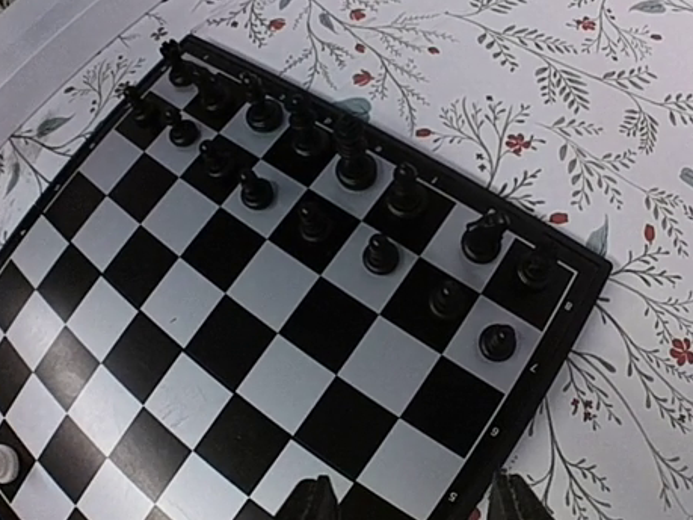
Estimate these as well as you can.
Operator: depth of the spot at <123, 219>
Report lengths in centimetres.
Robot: roughly 25.2 centimetres
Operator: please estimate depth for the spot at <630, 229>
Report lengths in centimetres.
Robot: roughly 23.3 centimetres
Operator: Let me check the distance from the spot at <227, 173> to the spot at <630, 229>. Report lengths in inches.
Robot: roughly 8.1 inches
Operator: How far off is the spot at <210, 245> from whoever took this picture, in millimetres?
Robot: roughly 240 millimetres
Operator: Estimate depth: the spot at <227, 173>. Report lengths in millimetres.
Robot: roughly 250 millimetres
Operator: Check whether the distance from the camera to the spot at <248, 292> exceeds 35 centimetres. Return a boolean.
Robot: false
